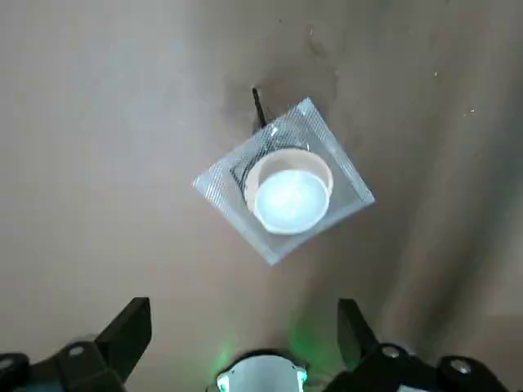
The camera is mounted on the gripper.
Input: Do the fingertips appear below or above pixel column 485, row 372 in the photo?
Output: Above.
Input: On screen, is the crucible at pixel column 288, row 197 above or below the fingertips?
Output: Above.
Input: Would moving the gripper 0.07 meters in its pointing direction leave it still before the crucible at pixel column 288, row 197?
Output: Yep.
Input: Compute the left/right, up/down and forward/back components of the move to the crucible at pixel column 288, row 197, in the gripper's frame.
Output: 2.7 centimeters right; 3.9 centimeters up; 11.8 centimeters forward.
